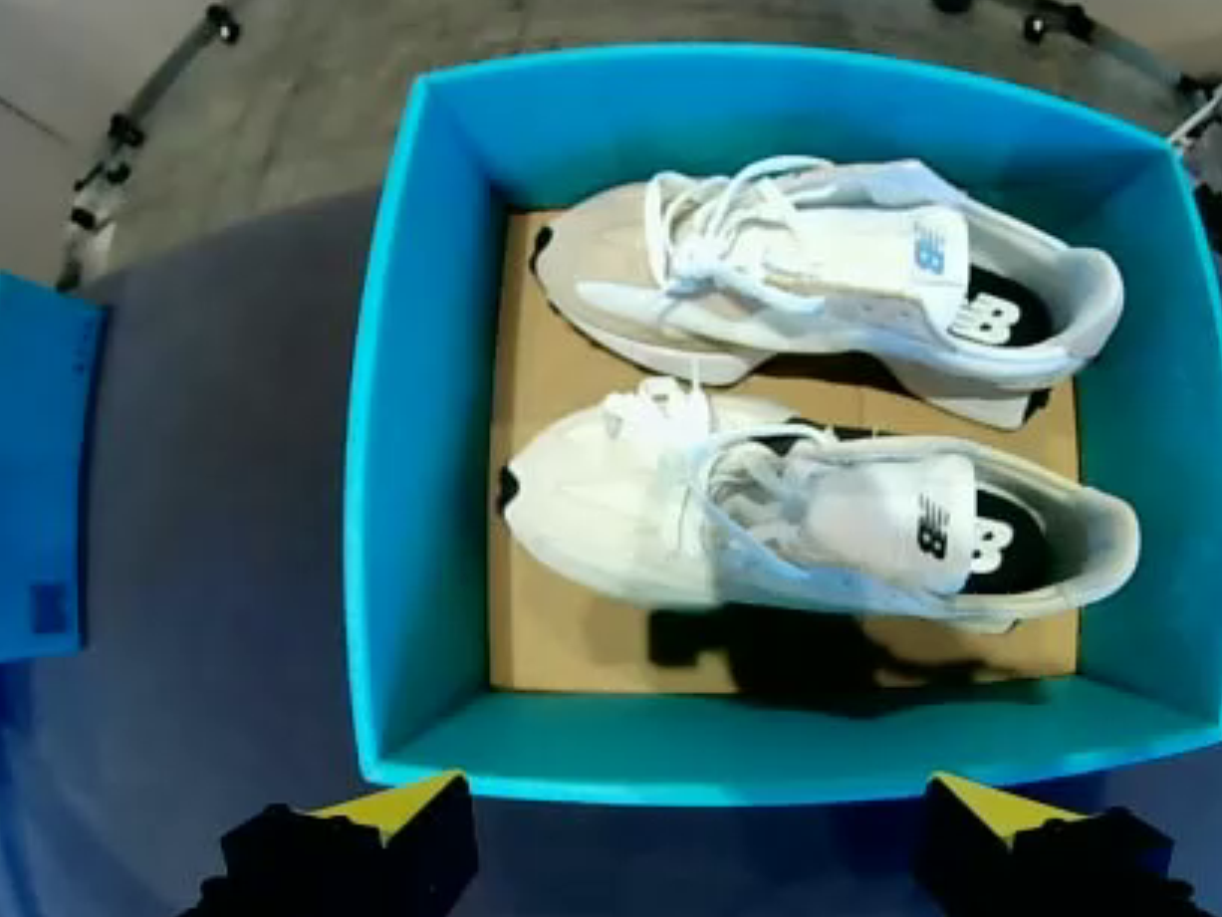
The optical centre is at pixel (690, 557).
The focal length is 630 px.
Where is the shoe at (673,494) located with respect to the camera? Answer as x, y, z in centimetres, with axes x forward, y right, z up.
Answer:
(24.9, -1.0, 2.4)
